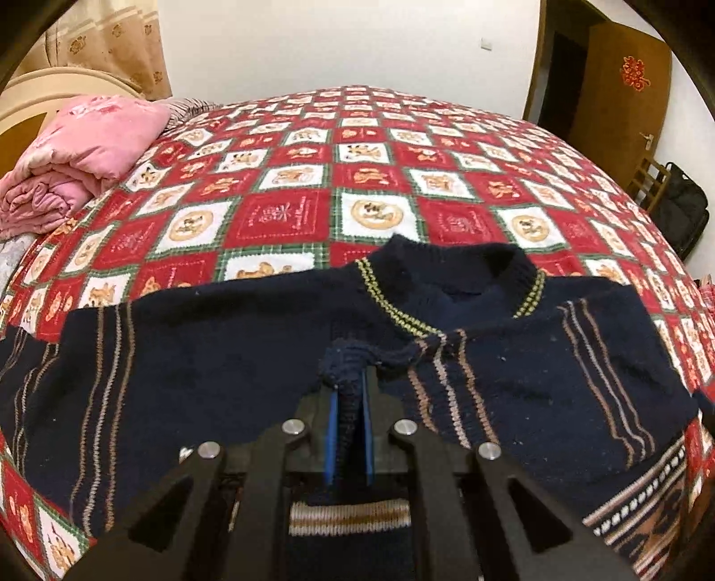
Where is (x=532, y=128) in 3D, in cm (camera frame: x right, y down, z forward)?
(71.8, -69.3, 72.0)

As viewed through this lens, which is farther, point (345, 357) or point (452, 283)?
point (452, 283)

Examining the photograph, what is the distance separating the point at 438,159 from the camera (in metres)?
0.37

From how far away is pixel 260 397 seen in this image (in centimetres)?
14.0

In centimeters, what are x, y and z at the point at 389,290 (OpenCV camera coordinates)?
(2.7, -1.0, 18.6)

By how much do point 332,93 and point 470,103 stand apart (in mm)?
1343

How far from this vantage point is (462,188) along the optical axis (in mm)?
320

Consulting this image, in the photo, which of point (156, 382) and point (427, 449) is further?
point (156, 382)

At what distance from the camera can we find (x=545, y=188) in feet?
1.12

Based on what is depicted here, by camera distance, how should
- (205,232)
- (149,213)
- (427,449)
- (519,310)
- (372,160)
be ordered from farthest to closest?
1. (372,160)
2. (149,213)
3. (205,232)
4. (519,310)
5. (427,449)

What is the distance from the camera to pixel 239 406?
136mm

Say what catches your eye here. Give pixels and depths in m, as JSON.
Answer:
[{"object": "red patchwork bedspread", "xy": [380, 148], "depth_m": 0.387}]

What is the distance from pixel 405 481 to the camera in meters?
0.06

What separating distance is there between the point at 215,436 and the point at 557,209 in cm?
46.5

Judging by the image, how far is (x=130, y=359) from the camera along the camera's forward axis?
151mm

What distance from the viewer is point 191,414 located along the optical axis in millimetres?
130

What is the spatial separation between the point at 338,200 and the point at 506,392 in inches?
9.05

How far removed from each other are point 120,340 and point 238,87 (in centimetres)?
169.1
